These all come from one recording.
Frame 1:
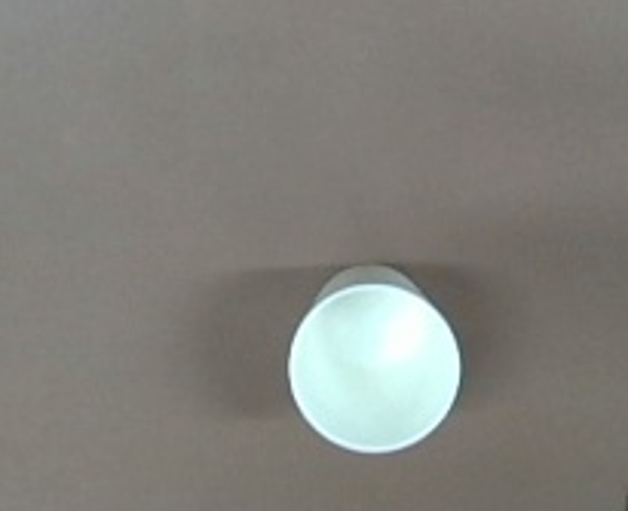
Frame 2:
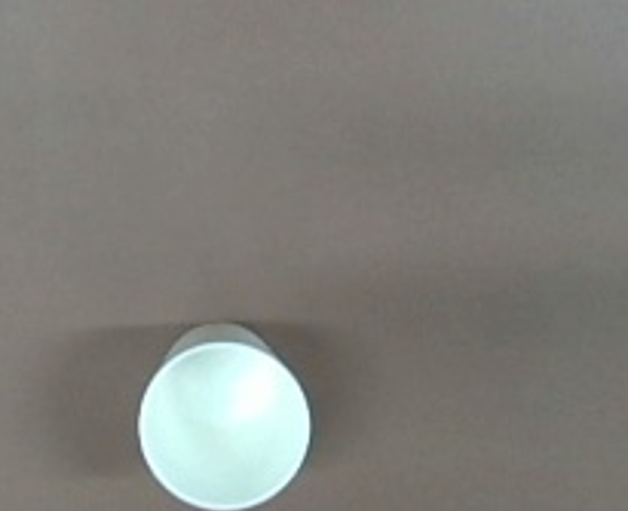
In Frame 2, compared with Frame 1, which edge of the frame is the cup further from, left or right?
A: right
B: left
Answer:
A
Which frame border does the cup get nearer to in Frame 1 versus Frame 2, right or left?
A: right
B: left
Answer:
A
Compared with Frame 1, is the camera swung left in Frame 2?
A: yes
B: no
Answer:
B
